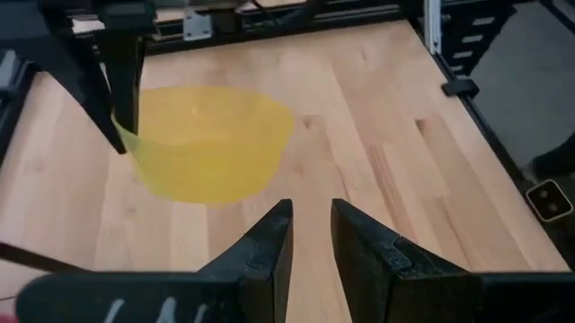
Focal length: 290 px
Prompt: The surface at (140, 266) — depth? Reply in plain English.
Response: It's roughly 35 centimeters from the lens.

Prompt: The surface at (2, 119) — depth? Reply in plain English.
Response: It's roughly 46 centimeters from the lens.

Prompt: The surface at (108, 235) — depth? Reply in plain English.
Response: It's roughly 37 centimeters from the lens.

Prompt: The surface at (506, 194) — depth? Reply in plain English.
Response: It's roughly 39 centimeters from the lens.

Prompt: The surface at (498, 205) — depth? Reply in plain English.
Response: It's roughly 38 centimeters from the lens.

Prompt: The surface at (418, 74) — depth? Reply in plain English.
Response: It's roughly 51 centimeters from the lens.

Prompt: Are the camera and the surface at (462, 240) separated by more than 20 centimeters? Yes or no?
Response: Yes.

Prompt: Measure the surface at (506, 194) to the surface at (418, 74), straight line. Reply in plain English.
Response: 24 centimeters or so.

